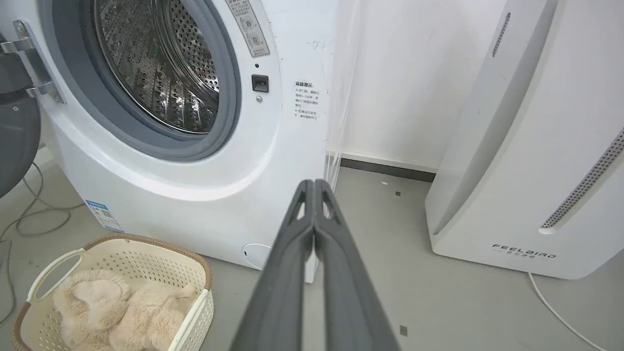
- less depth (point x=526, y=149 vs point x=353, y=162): point x=526, y=149
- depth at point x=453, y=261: 68 centimeters
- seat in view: no
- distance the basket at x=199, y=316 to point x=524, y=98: 66 centimeters
